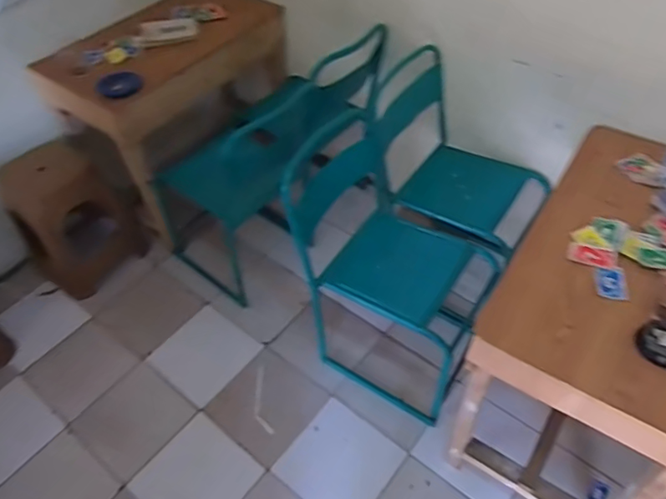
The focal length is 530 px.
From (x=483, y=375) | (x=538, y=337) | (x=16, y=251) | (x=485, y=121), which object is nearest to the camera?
(x=538, y=337)

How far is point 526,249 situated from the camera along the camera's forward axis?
1165 mm

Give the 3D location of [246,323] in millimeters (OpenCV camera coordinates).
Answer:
(-309, 263, 1875)

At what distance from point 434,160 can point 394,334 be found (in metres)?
0.609

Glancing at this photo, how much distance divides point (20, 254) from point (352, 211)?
1.355 metres

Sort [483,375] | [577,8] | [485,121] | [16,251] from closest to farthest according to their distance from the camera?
[483,375] → [577,8] → [485,121] → [16,251]

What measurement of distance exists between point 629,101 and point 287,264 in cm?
120.1

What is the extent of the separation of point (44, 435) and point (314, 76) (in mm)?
1462

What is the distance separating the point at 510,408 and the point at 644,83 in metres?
0.999

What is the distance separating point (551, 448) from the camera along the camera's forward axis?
142.2cm

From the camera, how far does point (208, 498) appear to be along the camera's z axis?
1504 millimetres

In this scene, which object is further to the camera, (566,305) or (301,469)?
(301,469)

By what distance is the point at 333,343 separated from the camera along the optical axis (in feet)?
5.866

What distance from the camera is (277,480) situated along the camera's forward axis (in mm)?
1536

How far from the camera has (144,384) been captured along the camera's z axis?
1729 mm

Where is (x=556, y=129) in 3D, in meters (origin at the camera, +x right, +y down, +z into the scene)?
(0.674, -0.361, 1.587)

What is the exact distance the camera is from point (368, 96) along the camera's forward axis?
1903 mm

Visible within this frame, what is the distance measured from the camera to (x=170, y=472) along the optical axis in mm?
1552

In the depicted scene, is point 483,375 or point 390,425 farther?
point 390,425

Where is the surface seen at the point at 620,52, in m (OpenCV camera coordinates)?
(0.818, -0.560, 1.499)

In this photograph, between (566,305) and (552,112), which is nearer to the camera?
(566,305)

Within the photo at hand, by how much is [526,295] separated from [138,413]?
1.241m

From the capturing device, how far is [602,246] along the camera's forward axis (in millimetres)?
1169
